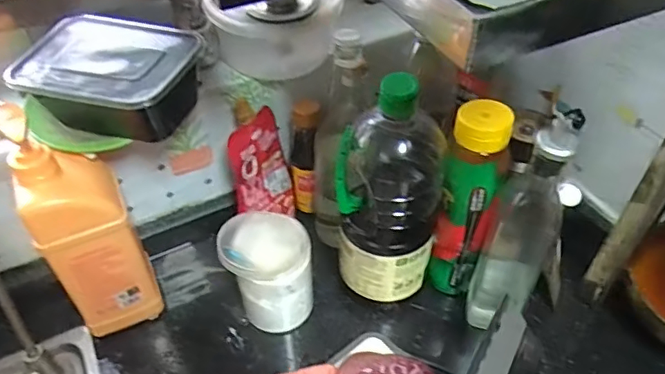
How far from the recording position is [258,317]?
23.52 inches

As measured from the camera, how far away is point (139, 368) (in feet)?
1.954

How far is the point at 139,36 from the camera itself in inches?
22.42

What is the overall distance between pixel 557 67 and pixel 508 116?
0.217 metres

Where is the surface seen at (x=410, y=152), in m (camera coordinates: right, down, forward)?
(0.074, -0.032, 0.506)

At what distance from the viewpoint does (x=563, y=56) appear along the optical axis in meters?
0.661

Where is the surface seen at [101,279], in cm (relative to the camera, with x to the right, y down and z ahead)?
(-23.7, 9.6, 54.9)

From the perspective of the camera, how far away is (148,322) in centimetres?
62.3

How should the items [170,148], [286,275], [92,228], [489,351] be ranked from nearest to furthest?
[489,351] → [92,228] → [286,275] → [170,148]

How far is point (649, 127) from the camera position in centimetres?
58.5

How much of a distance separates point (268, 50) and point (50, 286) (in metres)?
0.388

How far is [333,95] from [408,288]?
0.232 meters

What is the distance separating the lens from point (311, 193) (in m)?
0.682

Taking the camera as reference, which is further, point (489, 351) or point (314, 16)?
point (314, 16)

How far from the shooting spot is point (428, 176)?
521 mm

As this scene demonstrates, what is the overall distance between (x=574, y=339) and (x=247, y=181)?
418 mm

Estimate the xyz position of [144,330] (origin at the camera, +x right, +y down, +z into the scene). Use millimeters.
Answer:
(-219, 167, 620)

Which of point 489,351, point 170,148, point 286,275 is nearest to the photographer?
point 489,351

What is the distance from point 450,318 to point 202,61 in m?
0.441

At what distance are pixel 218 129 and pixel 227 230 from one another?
0.471 feet

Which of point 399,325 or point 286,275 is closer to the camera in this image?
point 286,275

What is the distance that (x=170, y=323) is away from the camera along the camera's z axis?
62.9 centimetres

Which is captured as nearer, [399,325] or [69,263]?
[69,263]
